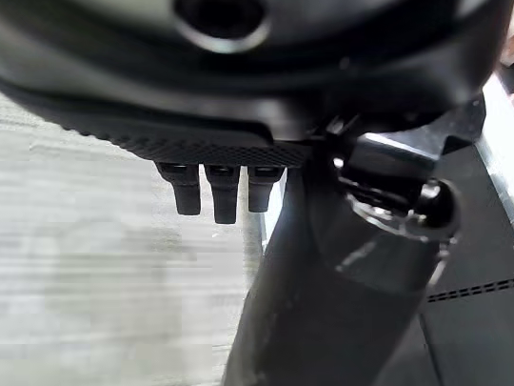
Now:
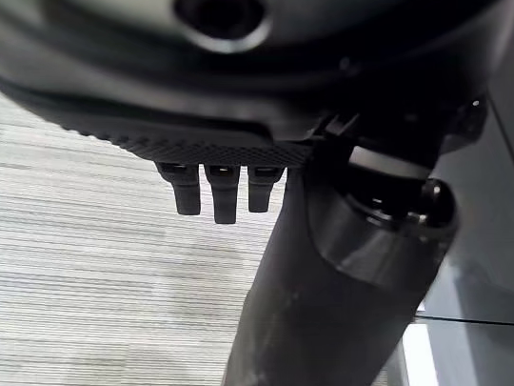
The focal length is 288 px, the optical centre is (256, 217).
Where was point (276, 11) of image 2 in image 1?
on the gripper
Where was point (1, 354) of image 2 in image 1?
out of view
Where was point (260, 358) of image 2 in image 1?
on the gripper
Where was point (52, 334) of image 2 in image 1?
out of view
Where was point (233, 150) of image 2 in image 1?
on the gripper
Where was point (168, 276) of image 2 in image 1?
[28, 297]
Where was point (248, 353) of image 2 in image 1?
on the gripper
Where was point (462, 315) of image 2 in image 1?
hidden
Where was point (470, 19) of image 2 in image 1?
on the gripper
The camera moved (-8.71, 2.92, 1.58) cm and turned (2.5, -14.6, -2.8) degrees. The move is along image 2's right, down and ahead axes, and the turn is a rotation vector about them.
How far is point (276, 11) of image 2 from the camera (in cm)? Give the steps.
Match in image 1: it moves with the camera, so can't triangulate
Depth by eye ≈ 4.1 cm
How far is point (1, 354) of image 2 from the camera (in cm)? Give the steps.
Match in image 1: out of view, so can't triangulate
Depth by eye ≈ 45.3 cm
